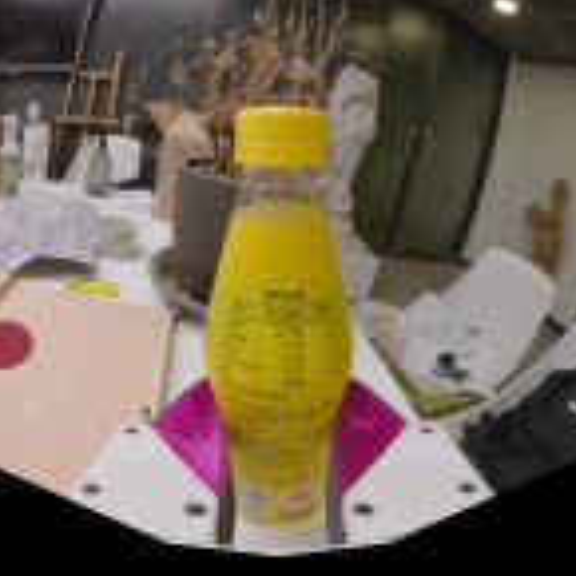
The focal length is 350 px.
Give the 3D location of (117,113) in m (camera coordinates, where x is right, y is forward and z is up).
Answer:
(-1.221, 2.022, 1.206)

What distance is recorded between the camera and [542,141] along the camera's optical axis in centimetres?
266.1

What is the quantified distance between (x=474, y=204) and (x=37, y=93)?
14.460ft

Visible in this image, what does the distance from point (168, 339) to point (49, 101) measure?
2.538 m

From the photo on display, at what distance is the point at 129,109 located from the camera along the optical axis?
202.4 centimetres

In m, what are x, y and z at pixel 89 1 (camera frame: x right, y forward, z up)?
(-1.399, 1.458, 1.927)

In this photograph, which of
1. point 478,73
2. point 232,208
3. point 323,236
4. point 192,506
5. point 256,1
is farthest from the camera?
point 478,73

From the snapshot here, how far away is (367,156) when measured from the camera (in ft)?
9.485

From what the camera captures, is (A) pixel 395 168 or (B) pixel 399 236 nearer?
(A) pixel 395 168

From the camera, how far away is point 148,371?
34.9 cm

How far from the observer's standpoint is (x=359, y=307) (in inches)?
49.39

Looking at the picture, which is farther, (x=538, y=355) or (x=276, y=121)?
(x=538, y=355)

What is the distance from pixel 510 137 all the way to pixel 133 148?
3.746 meters

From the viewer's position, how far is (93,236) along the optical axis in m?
0.593

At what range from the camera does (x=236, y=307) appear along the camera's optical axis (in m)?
0.107

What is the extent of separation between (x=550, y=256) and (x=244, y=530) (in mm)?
3254

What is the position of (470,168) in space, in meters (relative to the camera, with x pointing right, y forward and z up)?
(2.019, 3.262, 1.236)

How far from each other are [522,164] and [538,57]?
1.357 metres

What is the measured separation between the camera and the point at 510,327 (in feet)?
3.325

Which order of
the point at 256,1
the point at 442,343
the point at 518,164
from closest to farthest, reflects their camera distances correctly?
the point at 442,343 < the point at 256,1 < the point at 518,164

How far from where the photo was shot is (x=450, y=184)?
327.8cm

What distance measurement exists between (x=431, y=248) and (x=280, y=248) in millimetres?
3845

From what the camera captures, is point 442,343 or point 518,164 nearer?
point 442,343
